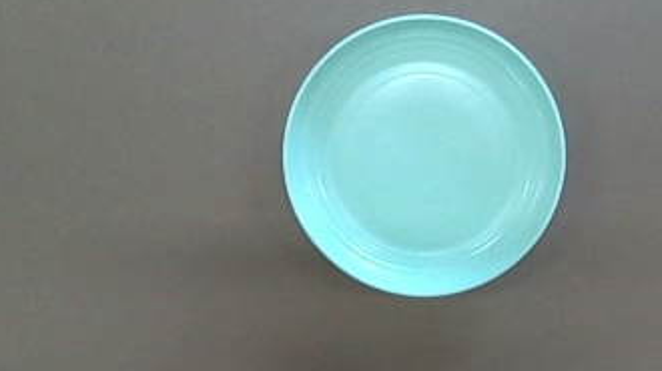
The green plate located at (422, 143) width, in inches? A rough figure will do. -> 8
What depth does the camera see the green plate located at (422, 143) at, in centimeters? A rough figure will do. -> 56
